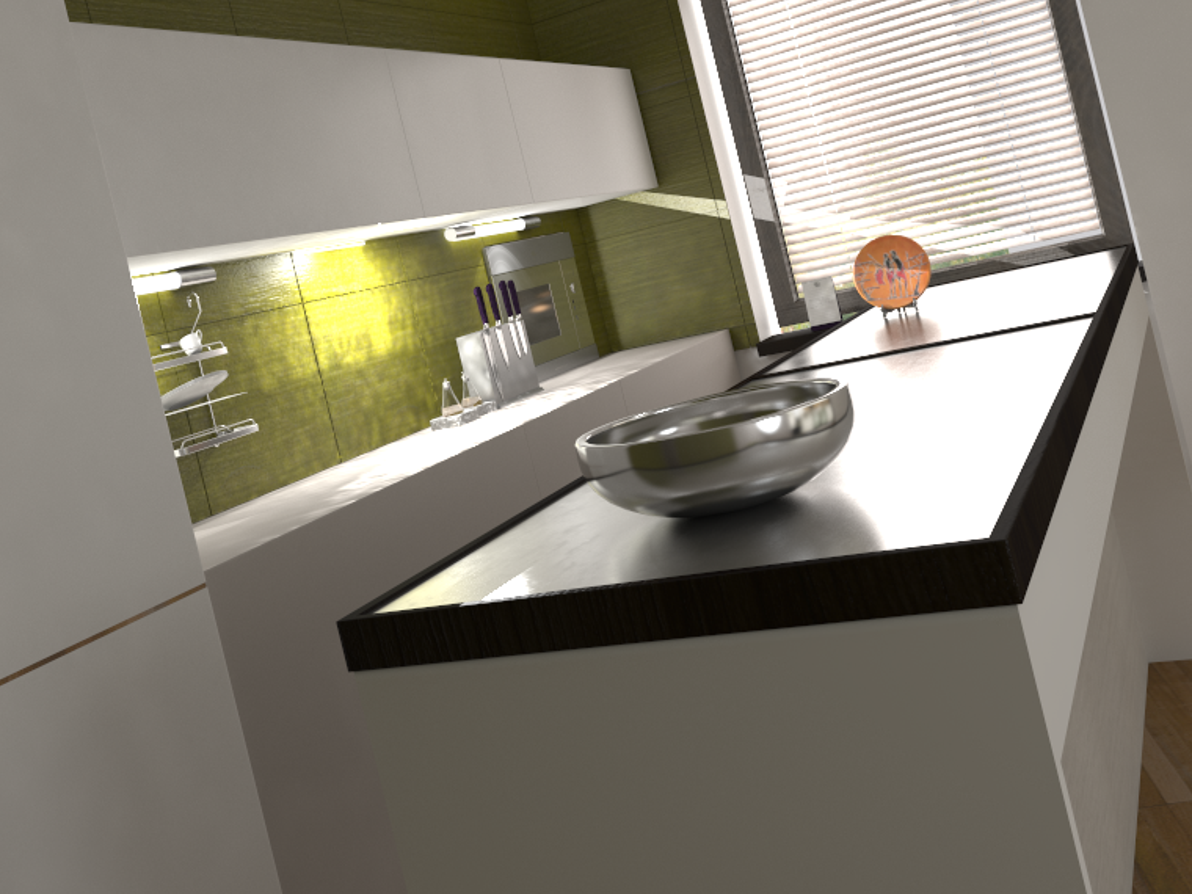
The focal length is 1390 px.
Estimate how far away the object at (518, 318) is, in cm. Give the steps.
Opposite edges: (511, 279), (523, 356)
Actual size ≈ 23.4 cm
Size in the image = √((523 - 511)² + (356 - 279)²) = 78 px
Distance = focal length × actual size / size in the image = 1390 × 23.4 / 78 = 417.0 cm
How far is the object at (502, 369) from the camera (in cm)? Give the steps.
Opposite edges: (483, 324), (519, 399)
Actual size ≈ 24.4 cm
Size in the image = √((519 - 483)² + (399 - 324)²) = 83 px
Distance = focal length × actual size / size in the image = 1390 × 24.4 / 83 = 408.6 cm
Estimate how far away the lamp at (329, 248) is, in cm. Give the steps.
Opposite edges: (292, 252), (366, 242)
Actual size ≈ 19.4 cm
Size in the image = √((366 - 292)² + (252 - 242)²) = 75 px
Distance = focal length × actual size / size in the image = 1390 × 19.4 / 75 = 359.5 cm
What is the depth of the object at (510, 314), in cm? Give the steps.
Opposite edges: (502, 279), (522, 358)
Actual size ≈ 24.1 cm
Size in the image = √((522 - 502)² + (358 - 279)²) = 81 px
Distance = focal length × actual size / size in the image = 1390 × 24.1 / 81 = 413.6 cm
